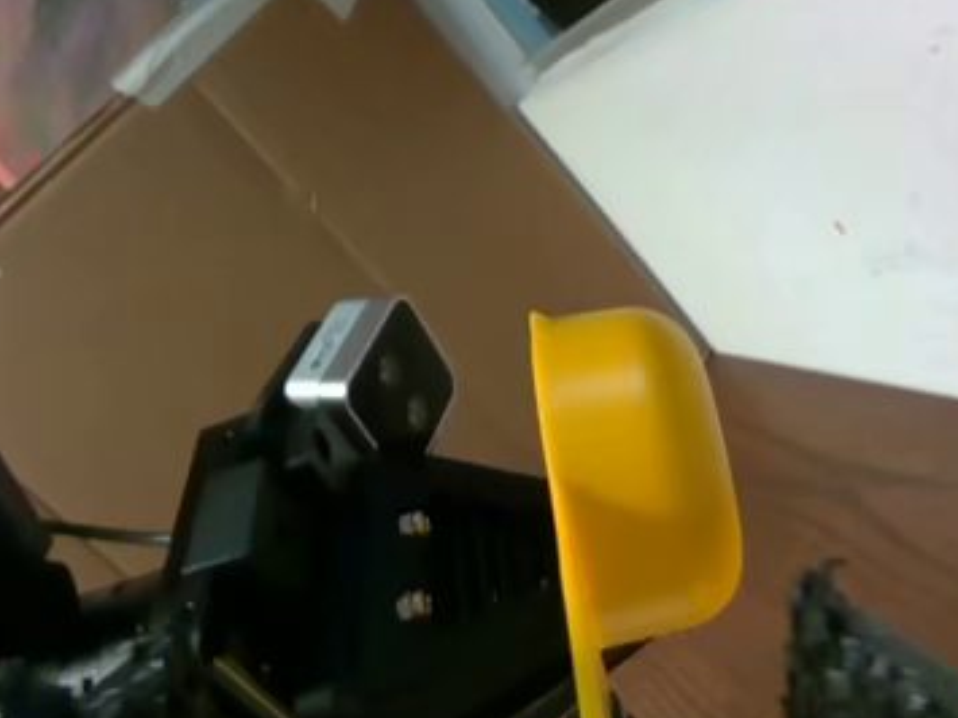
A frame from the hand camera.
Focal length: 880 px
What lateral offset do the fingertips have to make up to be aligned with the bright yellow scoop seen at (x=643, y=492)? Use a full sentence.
For the fingers to line up with the bright yellow scoop seen at (x=643, y=492), the hand should shift 2.9 cm right.
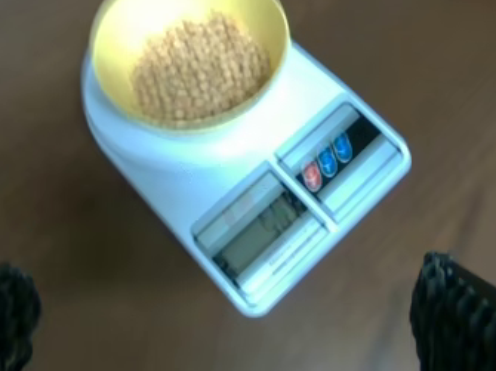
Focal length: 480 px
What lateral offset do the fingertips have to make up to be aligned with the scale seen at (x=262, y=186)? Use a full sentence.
For the fingers to line up with the scale seen at (x=262, y=186), the hand should shift 2.4 cm right.
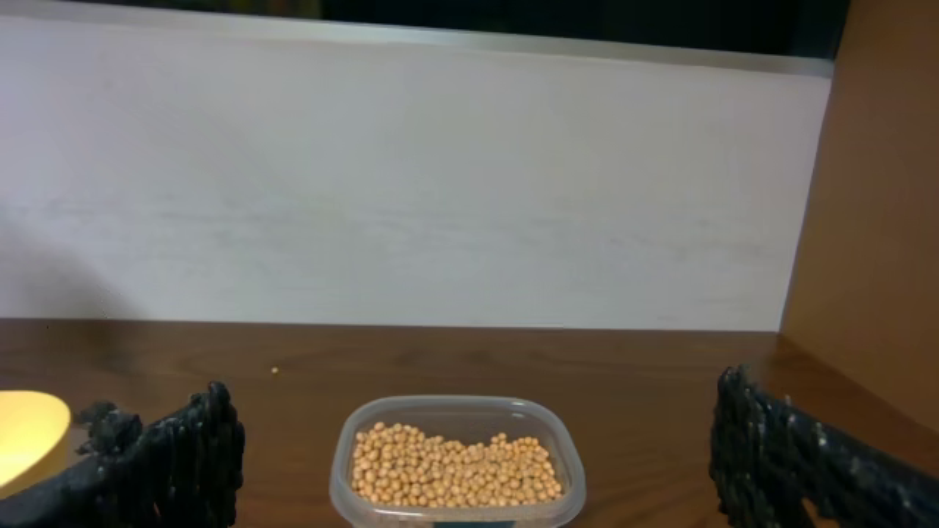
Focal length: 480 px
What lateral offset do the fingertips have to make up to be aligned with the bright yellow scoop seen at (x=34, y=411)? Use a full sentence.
For the fingers to line up with the bright yellow scoop seen at (x=34, y=411), the hand should shift 28.7 cm left.
